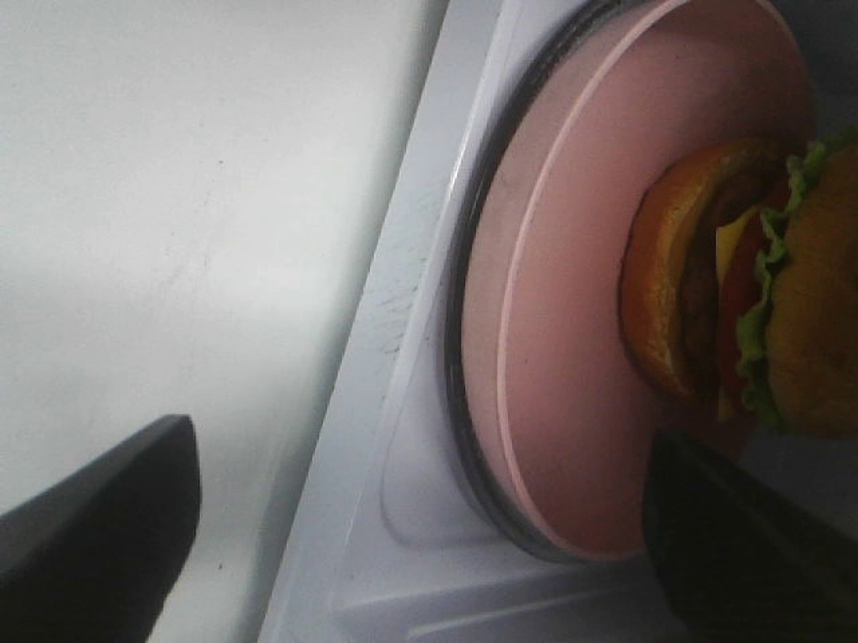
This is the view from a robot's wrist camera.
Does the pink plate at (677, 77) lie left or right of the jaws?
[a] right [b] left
a
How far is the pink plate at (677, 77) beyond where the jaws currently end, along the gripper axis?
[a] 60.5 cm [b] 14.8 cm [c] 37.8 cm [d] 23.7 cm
b
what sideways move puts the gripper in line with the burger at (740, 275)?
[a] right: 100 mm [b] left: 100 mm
a
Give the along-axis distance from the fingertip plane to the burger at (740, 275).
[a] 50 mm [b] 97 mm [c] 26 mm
b
